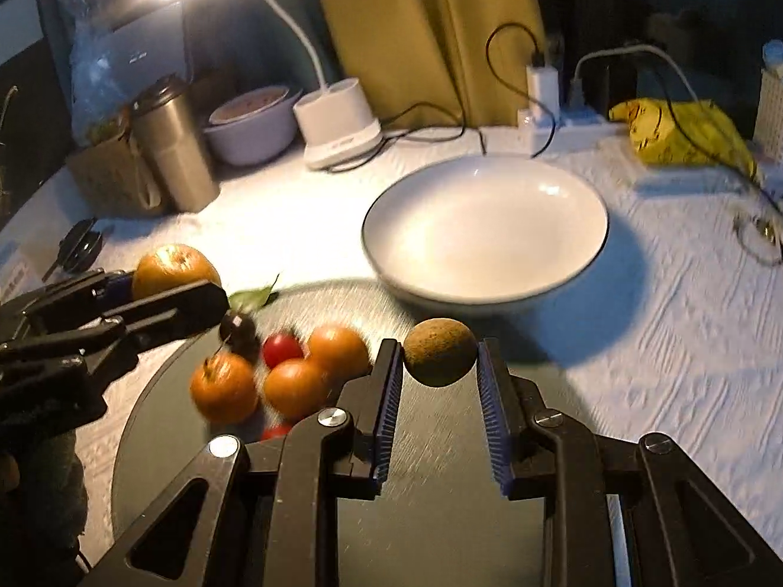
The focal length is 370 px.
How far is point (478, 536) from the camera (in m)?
0.125
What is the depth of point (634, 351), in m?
0.186
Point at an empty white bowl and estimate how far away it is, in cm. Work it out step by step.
Position in the image: (485, 231)
Edges: (361, 233), (606, 233)
Size in the image = 606 − 361 = 245 px
Physical size ≈ 17.0 cm
Distance from the camera = focal length × physical size / size in the image = 370 × 17.0 / 245 = 25.7 cm
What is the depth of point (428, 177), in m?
0.314
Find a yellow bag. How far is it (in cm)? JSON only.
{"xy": [680, 132], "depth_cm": 25.7}
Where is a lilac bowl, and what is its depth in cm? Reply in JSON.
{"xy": [254, 126], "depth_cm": 38.8}
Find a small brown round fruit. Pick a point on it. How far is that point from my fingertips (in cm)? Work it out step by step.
Where the fingertips would meet: pixel (442, 354), depth ≈ 12.9 cm
Small brown round fruit: pixel (440, 351), depth ≈ 11.3 cm
Ahead = object depth − fingertip depth = 11.3 − 12.9 = -1.6 cm
Right of the fingertips ≈ -0.1 cm
Down from the fingertips ≈ -0.5 cm
Straight-line distance = √(ahead² + right² + down²) = √((-1.6)² + (-0.1)² + (-0.5)²) = 1.7 cm
